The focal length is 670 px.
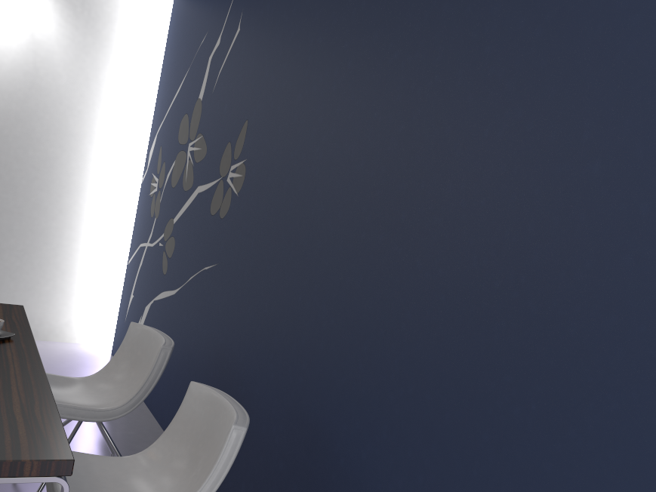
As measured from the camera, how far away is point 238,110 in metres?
3.97

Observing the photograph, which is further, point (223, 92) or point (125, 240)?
point (125, 240)

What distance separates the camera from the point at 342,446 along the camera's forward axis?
2.44m

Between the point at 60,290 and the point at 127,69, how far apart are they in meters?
2.05

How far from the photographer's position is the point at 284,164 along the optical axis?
3.27 meters

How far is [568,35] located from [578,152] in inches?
13.1

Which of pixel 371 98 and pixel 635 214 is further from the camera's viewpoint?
pixel 371 98

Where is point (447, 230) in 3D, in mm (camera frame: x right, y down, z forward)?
(374, -48, 2095)

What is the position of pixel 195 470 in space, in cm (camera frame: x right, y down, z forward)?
(-48, 82, 243)

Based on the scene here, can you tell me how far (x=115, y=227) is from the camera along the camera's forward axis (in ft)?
20.1

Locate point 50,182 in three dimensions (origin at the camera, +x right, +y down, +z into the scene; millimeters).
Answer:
(-2398, -544, 5835)

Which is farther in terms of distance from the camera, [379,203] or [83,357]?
[83,357]

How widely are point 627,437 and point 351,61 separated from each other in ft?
6.24

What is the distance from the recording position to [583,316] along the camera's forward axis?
1.60 metres

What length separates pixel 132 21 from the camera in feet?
19.6

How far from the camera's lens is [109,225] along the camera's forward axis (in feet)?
20.0

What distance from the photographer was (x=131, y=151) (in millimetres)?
6115

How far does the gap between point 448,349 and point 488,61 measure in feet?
2.91

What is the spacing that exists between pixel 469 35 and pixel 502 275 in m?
0.81

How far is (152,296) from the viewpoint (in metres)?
5.02

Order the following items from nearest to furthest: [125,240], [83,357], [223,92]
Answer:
[223,92] → [83,357] → [125,240]

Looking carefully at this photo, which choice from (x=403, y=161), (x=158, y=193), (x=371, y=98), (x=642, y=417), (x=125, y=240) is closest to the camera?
(x=642, y=417)

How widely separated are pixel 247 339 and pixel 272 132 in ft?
3.49
